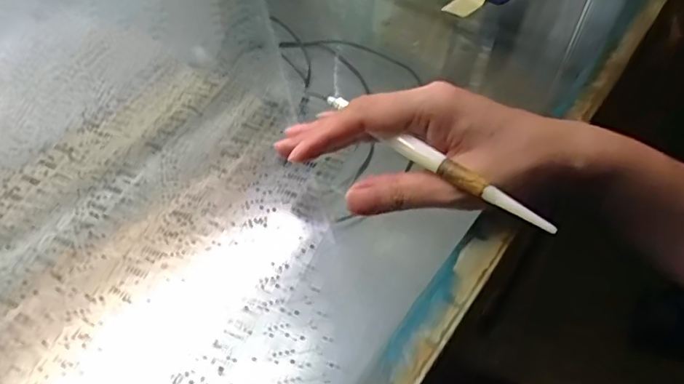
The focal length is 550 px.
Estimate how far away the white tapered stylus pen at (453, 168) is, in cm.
28.0
